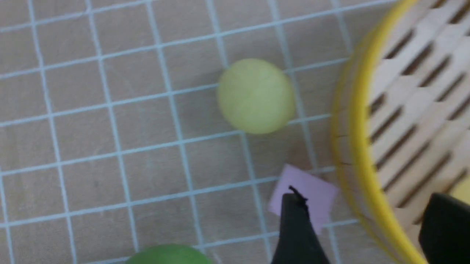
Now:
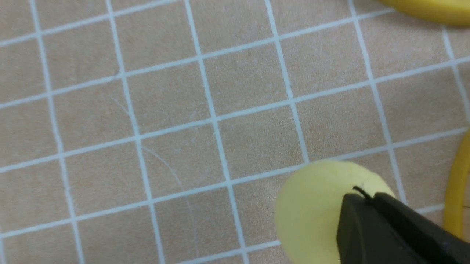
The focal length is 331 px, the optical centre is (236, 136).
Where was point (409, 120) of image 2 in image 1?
[303, 51]
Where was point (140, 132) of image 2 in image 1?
[102, 53]
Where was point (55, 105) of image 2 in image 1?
[38, 31]
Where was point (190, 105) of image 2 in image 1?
[141, 35]
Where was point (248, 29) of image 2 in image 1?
out of view
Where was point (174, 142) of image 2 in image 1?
[128, 62]
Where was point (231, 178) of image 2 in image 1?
[172, 89]
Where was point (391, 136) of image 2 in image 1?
[292, 62]
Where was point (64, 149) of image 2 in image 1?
[44, 64]
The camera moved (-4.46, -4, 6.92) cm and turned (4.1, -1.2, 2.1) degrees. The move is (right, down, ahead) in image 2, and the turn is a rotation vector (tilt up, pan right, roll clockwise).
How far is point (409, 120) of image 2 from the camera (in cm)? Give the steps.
In image 1: (303, 51)
Lens distortion: small
Without the rotation = (303, 51) rotated by (-4.1, 1.2, -2.1) degrees = (306, 73)
Parallax in x = 306 - 409 = -103 px
Pixels from centre = 306 - 236 = 70 px
Depth = (focal length × move right - pixels from centre × move ahead) / parallax = (331 × (-4.46) - 70 × 6.92) / (-103) = (-1476.26 - 484.4) / (-103) = -1960.66 / (-103) = 19.0 cm
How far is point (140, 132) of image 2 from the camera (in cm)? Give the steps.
In image 1: (102, 53)
Lens distortion: small
Without the rotation = (102, 53) rotated by (-4.1, 1.2, -2.1) degrees = (109, 83)
Parallax in y = 83 - 132 = -49 px
Pixels from centre = 83 - 136 = -53 px
Depth = (focal length × move down - pixels from centre × move ahead) / parallax = (331 × (-4) - (-53) × 6.92) / (-49) = (-1324 - (-366.76)) / (-49) = -957.24 / (-49) = 19.5 cm
